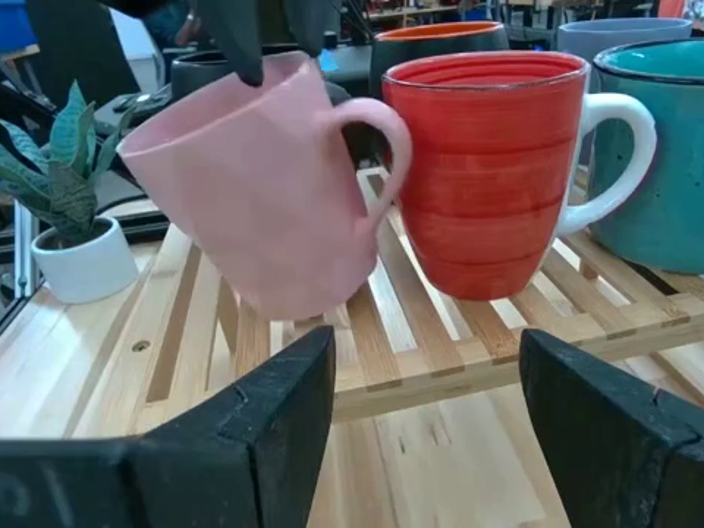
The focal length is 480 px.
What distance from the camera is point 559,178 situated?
197 millimetres

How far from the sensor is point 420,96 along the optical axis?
186mm

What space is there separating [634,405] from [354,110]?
14.9cm

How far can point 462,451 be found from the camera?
1.252ft

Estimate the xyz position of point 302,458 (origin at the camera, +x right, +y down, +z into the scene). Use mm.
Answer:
(-8, 33, 80)

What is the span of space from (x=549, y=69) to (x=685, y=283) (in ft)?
0.437

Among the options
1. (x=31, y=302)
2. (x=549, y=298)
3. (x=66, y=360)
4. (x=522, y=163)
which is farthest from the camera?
(x=31, y=302)

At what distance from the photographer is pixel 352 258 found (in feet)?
0.728

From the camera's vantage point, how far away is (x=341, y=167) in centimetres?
19.7

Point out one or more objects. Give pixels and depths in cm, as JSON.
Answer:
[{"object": "pink mug", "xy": [270, 191], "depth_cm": 18.0}]

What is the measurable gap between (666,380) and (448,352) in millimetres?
317

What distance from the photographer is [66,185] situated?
0.625 m

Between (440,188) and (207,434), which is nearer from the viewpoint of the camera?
(207,434)

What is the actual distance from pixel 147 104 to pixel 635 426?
62.47 inches

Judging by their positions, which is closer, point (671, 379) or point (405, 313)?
point (405, 313)

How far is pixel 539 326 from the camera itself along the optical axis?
224 millimetres

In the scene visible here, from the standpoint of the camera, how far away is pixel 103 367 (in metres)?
0.548

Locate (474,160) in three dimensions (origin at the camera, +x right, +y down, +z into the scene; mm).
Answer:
(50, -42, 188)
